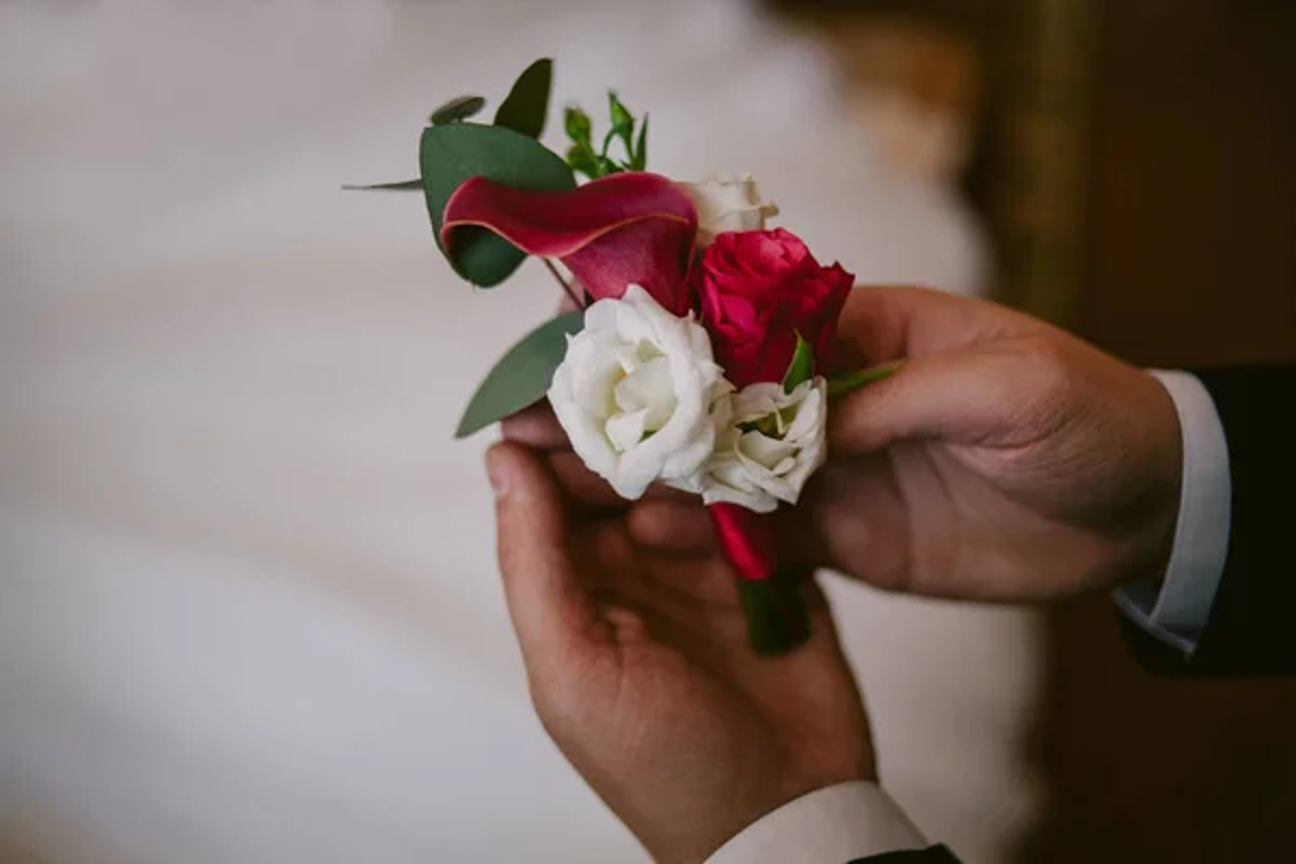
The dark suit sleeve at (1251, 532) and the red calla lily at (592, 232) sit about 222 millimeters from each other.
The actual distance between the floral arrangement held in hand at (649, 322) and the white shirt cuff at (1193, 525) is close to 193 millimeters.
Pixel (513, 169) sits 404 millimeters from the camera.
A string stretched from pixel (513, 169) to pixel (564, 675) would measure 123 millimeters.
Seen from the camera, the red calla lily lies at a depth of 389 millimeters.
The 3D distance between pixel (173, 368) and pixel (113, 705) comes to 116 millimeters.
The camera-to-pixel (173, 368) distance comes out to 539 millimeters.
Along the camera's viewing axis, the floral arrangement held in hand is 385 millimeters out.
